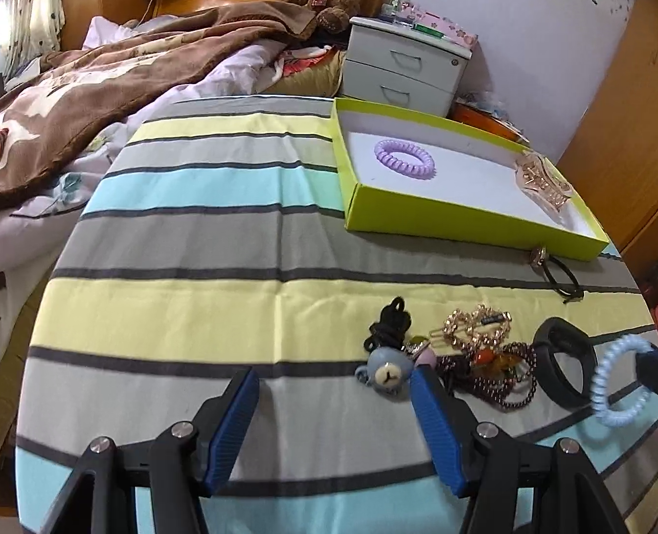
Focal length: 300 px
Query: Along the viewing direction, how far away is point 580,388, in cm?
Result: Approximately 14.0 centimetres.
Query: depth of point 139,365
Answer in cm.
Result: Approximately 11.4 centimetres.
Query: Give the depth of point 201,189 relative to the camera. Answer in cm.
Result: Approximately 19.1 centimetres.
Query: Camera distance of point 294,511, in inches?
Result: Approximately 3.5 inches.
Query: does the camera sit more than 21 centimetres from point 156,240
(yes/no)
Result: No.
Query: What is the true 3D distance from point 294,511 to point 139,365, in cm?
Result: Approximately 9.3 centimetres.
